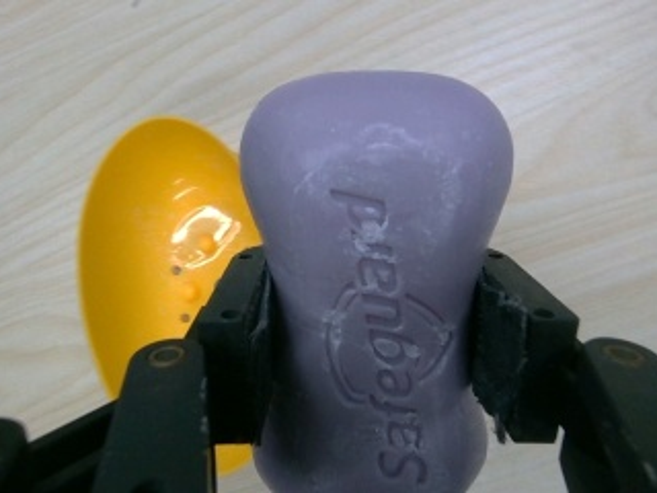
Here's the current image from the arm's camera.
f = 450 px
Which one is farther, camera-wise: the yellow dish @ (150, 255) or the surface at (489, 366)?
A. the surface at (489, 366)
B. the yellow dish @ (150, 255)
B
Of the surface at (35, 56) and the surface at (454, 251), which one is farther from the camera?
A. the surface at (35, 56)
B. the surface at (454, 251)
A
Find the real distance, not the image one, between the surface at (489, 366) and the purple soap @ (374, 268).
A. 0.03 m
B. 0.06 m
A
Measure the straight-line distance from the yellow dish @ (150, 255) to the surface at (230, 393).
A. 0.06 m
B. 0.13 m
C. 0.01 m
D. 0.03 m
B
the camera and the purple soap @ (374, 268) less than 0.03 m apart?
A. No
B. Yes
A
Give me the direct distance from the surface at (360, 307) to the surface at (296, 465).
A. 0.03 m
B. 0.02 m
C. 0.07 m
A
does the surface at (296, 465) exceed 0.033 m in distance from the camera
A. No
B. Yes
B
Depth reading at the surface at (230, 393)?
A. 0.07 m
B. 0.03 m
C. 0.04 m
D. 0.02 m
A
